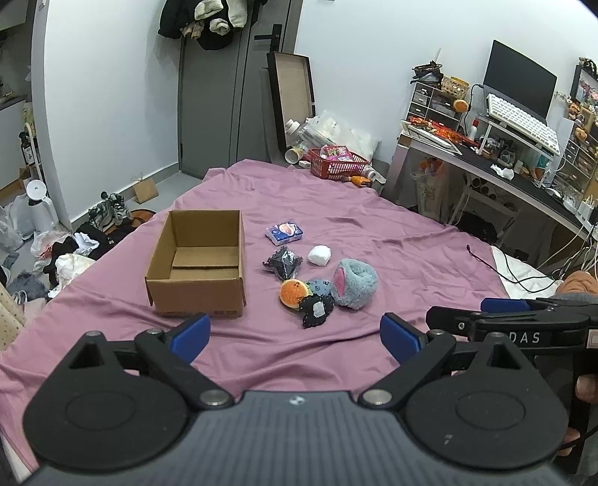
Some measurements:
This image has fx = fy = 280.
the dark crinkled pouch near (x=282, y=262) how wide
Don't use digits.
fifty-nine millimetres
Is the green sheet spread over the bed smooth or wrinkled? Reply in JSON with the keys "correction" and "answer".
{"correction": "The sheet is pinkish purple, not green.", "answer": "wrinkled"}
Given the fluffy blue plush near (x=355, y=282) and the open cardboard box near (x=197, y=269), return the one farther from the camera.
the open cardboard box
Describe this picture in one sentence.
A robotic gripper setup faces a bed in a cluttered room, where an open box and several small items lie on the cover, with a desk holding a monitor to the right.
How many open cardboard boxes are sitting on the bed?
Just one
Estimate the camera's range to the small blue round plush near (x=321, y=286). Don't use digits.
five hundred one millimetres
